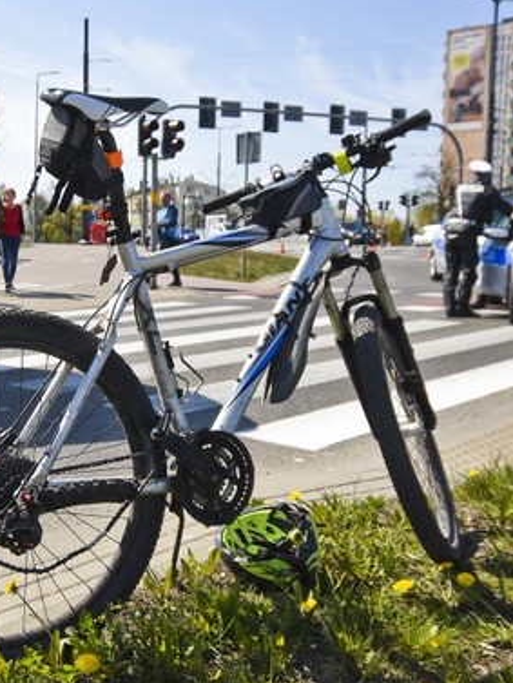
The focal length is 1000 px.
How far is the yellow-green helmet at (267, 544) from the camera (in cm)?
294.7
